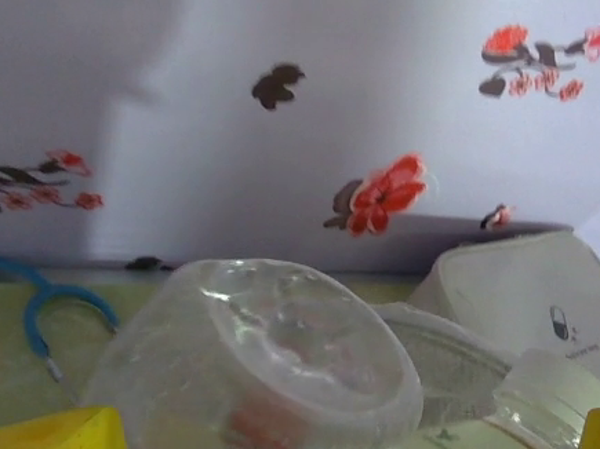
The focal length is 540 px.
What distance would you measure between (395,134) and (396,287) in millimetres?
221

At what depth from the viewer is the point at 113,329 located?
469 millimetres

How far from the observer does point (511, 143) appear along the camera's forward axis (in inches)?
19.28

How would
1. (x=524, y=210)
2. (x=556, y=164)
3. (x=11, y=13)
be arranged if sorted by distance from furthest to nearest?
(x=524, y=210) > (x=556, y=164) > (x=11, y=13)

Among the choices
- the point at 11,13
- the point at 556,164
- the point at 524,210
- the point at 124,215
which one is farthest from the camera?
the point at 524,210

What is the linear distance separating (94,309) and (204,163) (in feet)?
0.53

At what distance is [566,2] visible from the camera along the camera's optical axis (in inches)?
14.71

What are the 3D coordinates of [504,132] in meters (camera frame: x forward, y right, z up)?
(0.476, 0.184, 0.083)

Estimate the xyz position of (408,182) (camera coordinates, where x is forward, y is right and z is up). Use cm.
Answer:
(50.8, 10.4, 4.0)

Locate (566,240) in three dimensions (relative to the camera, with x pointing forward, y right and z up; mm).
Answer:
(611, 313, -19)

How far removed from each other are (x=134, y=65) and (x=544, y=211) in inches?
18.04

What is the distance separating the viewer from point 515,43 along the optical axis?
1.300ft

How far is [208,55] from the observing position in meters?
0.36

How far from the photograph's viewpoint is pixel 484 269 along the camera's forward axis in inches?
20.92

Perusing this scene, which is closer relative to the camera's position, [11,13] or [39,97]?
[11,13]

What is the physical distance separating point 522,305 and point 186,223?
0.33m

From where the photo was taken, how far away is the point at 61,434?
7.9cm

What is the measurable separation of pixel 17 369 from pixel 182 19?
0.29 metres

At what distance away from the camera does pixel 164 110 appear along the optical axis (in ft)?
1.28

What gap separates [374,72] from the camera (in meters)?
0.40

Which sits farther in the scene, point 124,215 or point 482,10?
point 124,215

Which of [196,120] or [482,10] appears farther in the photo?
[196,120]

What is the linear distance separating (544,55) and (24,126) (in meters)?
0.38
